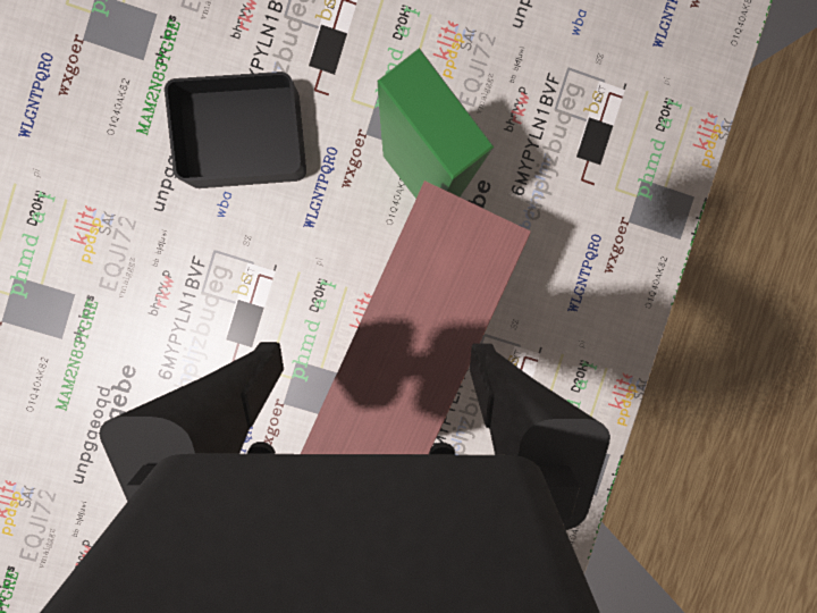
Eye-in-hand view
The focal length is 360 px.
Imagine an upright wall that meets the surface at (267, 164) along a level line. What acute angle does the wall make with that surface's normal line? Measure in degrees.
0 deg
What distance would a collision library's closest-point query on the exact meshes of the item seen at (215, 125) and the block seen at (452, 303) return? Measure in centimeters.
6.9 cm
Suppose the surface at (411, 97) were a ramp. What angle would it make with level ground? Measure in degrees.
0 deg
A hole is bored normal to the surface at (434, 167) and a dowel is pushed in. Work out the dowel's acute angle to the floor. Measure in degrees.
0 deg
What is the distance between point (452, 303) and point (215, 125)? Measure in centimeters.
17.9 cm
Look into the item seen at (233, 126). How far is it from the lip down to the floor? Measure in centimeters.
1.2 cm
